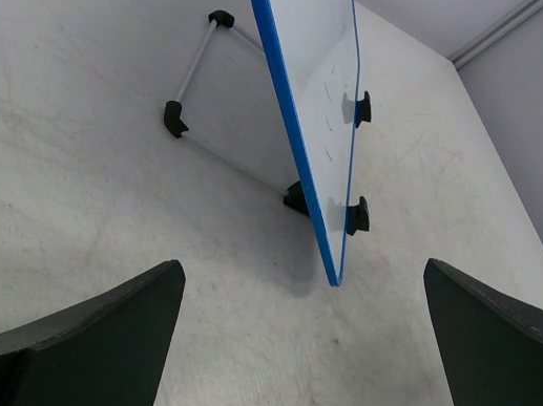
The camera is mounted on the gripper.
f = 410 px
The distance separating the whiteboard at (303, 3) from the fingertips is 12.8 cm.
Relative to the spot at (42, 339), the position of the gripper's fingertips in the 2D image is higher.
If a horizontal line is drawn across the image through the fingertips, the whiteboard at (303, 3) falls above it.
